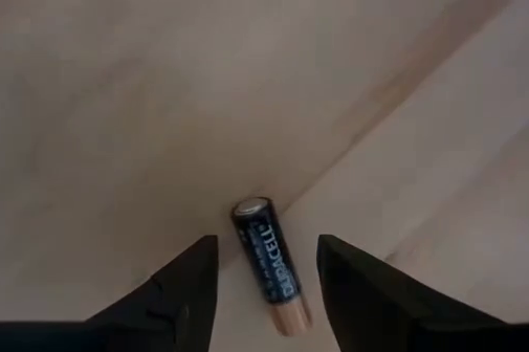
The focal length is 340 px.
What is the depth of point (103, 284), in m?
0.111
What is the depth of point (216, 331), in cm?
12.8
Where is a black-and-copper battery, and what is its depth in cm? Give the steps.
Pixel: (254, 213)
Edges: (255, 272), (292, 260)
Size in the image = √((292 - 255)² + (272 - 260)²) = 39 px
Real size ≈ 1.3 cm
Distance = focal length × real size / size in the image = 340 × 1.3 / 39 = 11.3 cm
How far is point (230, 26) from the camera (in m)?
0.101
